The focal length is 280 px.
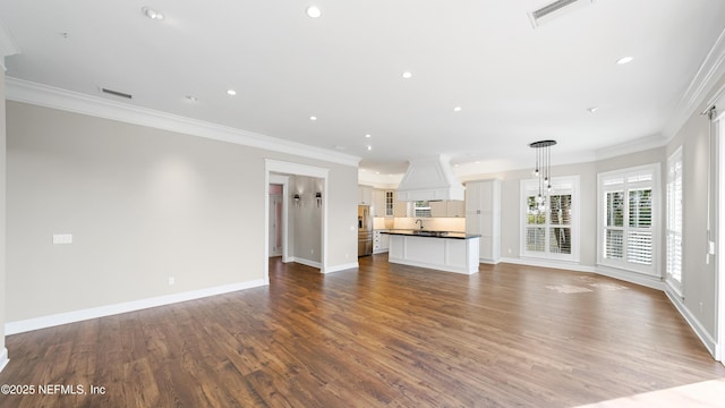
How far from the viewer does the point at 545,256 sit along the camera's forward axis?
7.64m

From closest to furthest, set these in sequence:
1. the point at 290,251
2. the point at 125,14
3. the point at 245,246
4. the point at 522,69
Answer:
the point at 125,14, the point at 522,69, the point at 245,246, the point at 290,251

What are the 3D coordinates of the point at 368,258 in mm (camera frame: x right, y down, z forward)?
(201, 1776, 9062)

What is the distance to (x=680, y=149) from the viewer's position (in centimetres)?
421

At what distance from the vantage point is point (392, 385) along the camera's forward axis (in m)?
2.35

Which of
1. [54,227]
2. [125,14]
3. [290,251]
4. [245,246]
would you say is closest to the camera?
[125,14]

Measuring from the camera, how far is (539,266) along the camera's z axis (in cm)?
766

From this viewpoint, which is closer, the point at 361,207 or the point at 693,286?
the point at 693,286

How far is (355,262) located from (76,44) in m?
6.27

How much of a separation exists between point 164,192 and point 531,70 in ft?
17.0

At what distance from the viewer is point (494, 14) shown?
211 cm

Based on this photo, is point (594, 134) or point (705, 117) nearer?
point (705, 117)

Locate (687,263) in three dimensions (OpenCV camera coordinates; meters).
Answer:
(4.54, 0.83, 3.92)

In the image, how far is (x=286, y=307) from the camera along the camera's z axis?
427 centimetres

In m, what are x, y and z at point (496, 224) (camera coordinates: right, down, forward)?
(3.99, 0.62, 8.34)

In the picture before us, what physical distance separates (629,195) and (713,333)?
4.16 metres

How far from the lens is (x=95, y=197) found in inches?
150

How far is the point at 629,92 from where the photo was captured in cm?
346

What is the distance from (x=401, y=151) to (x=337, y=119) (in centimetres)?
252

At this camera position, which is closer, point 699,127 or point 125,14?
point 125,14

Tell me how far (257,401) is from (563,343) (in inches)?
126

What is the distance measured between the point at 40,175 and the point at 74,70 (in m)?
1.43

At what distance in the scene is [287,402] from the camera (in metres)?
2.14
